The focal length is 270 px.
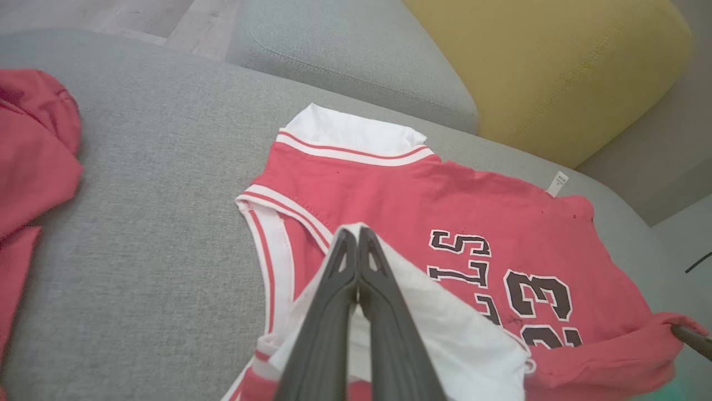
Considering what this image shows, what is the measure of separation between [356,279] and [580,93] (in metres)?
0.71

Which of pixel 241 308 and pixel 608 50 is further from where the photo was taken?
pixel 608 50

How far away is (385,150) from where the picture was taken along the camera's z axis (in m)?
0.28

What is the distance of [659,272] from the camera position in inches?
15.72

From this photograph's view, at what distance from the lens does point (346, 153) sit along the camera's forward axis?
0.26m

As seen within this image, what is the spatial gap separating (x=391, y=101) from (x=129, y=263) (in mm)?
509

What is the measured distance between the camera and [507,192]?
0.32 m

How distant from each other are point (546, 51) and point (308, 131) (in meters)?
0.61

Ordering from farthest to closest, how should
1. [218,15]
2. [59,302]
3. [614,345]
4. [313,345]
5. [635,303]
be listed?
[218,15] → [635,303] → [614,345] → [59,302] → [313,345]

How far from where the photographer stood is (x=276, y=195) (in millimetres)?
204

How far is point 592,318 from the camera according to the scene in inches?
9.86

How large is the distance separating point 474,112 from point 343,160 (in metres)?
0.53

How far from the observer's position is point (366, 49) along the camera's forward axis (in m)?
0.55

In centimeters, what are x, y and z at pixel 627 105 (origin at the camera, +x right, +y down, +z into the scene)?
(60.3, -23.9, 57.5)

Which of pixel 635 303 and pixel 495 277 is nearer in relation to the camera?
pixel 495 277

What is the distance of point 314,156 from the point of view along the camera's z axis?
244 millimetres

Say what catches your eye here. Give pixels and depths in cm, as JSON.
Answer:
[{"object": "yellow cushion", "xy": [555, 67], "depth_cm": 54.3}]

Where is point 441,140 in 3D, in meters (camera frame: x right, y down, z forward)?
(0.119, -0.101, 0.380)
